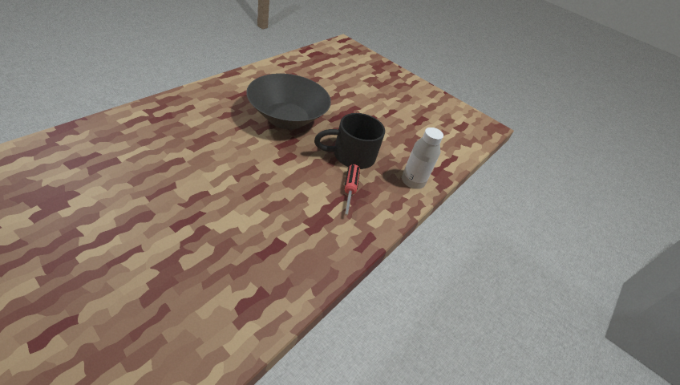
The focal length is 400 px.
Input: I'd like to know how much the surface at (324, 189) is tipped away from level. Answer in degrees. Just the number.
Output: 0
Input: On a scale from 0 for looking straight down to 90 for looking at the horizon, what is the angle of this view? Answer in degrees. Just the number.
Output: 46
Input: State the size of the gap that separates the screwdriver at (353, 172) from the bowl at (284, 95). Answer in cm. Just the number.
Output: 11
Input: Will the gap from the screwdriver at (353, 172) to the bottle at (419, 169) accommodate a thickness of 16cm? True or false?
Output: False
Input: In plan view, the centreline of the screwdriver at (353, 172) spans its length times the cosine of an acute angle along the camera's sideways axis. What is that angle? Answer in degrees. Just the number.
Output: 82
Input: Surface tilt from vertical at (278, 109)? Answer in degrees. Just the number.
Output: 90
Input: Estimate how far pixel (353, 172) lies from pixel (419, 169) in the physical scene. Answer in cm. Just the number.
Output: 11
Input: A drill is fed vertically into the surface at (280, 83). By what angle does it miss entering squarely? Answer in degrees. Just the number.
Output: 51
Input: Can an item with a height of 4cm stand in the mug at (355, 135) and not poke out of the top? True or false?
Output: True
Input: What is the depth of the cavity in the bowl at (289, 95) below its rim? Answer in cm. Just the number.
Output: 4
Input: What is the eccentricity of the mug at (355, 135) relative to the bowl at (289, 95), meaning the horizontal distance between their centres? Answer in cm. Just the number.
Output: 16
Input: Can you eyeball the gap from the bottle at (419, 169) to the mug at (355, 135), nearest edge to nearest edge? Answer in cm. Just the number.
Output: 5
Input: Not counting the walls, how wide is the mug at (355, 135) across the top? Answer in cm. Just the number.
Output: 7
